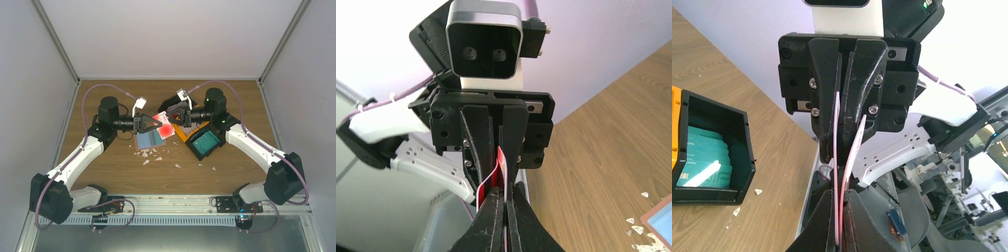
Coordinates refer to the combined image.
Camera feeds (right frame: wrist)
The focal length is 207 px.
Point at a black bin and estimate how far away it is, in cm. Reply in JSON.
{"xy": [746, 158], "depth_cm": 37.6}
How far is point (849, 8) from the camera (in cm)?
13.0
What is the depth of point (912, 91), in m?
0.151
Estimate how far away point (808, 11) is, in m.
0.606
